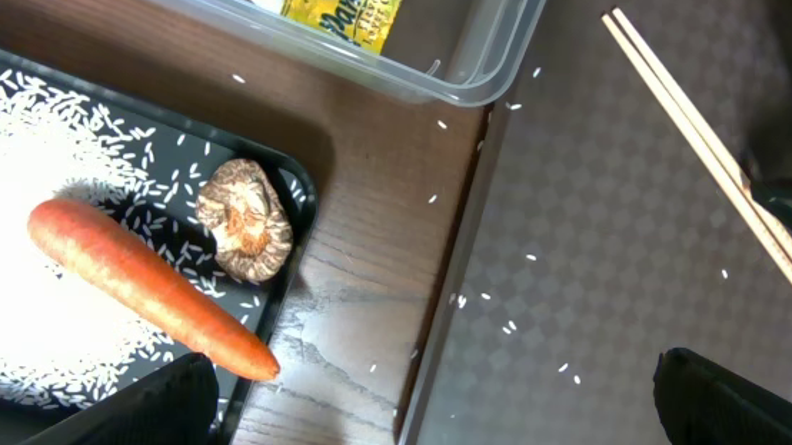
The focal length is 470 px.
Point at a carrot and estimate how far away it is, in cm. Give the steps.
Pixel: (76, 232)
Edge pixels: (36, 208), (279, 370)
Size in pixels = sqrt((279 - 36)^2 + (370 - 208)^2) = 292 px
Real size: about 13.3 cm
Depth = focal length * real size / size in pixels = 470 * 13.3 / 292 = 21.4 cm
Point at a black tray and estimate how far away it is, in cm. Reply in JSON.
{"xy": [9, 422], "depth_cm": 23.7}
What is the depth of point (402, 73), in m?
0.17
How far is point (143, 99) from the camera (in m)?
0.24
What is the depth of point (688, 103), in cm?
29.9
